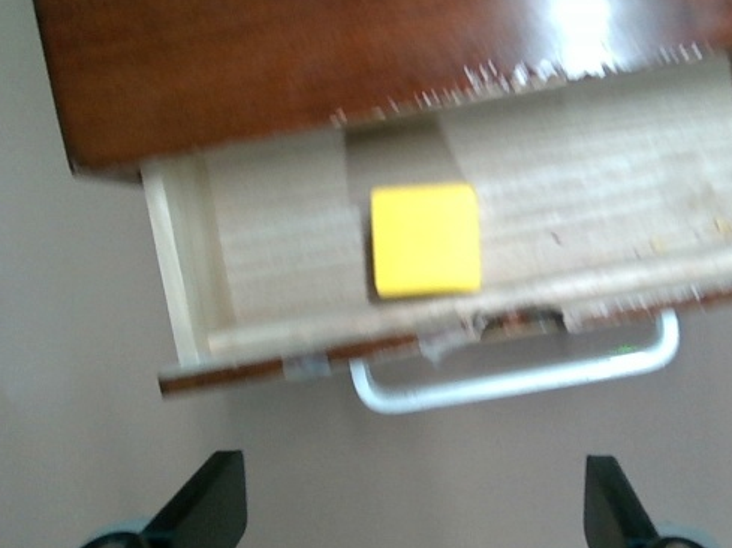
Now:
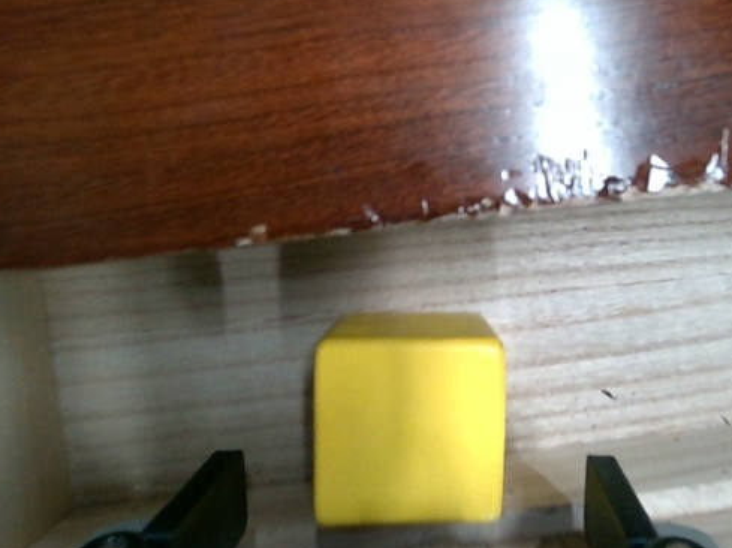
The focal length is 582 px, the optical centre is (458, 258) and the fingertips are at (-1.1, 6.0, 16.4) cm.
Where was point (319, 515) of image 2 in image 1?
[379, 289]
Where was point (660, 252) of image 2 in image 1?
[582, 143]
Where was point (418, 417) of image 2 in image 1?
[428, 229]
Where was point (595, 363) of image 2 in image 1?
[546, 219]
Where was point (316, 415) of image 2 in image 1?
[373, 235]
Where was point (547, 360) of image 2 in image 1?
[515, 218]
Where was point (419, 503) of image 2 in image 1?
[432, 277]
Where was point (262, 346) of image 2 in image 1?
[338, 218]
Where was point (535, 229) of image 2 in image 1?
[500, 131]
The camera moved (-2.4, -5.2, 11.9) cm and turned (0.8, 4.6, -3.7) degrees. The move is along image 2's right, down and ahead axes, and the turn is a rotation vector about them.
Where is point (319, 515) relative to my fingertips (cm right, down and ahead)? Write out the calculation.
In image 1: (379, 289)
Lens distortion: small
Without the rotation = (379, 289) rotated by (-0.8, -4.6, 3.7) degrees = (329, 291)
Shift in y = 291 - 515 = -224 px
Pixels from centre = 291 - 258 = 33 px
Depth = (focal length * move down - pixels from centre * move ahead) / shift = (582 * (-5.2) - 33 * 11.9) / (-224) = (-3026.4 - 392.7) / (-224) = -3419.1 / (-224) = 15.3 cm
Right of the camera = (x - centre x) * depth / focal length = (319 - 458) * 15.3 / 582 = -3.7 cm
Down from the camera = (y - centre y) * depth / focal length = (515 - 258) * 15.3 / 582 = 6.8 cm
Offset = (right, down, depth) - fingertips = (-3.7, 6.8, 15.3) - (-1.1, 6.0, 16.4) = (-2.6, 0.8, -1.1) cm
If I closed now, would that point be between the fingertips? maybe
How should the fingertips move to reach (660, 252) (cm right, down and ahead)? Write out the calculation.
In image 1: (582, 143)
Lens distortion: small
Without the rotation = (582, 143) rotated by (-0.8, -4.6, 3.7) degrees = (540, 160)
Shift in x = 540 - 660 = -120 px
Pixels from centre = 540 - 458 = 82 px
Depth = (focal length * move right - pixels from centre * move ahead) / shift = (582 * (-2.4) - 82 * 11.9) / (-120) = (-1396.8 - 975.8) / (-120) = -2372.6 / (-120) = 19.8 cm
Right of the camera = (x - centre x) * depth / focal length = (660 - 458) * 19.8 / 582 = 6.9 cm
Down from the camera = (y - centre y) * depth / focal length = (252 - 258) * 19.8 / 582 = -0.2 cm
Offset = (right, down, depth) - fingertips = (6.9, -0.2, 19.8) - (-1.1, 6.0, 16.4) = (8.0, -6.2, 3.4) cm
If I closed now, would that point be between the fingertips? no
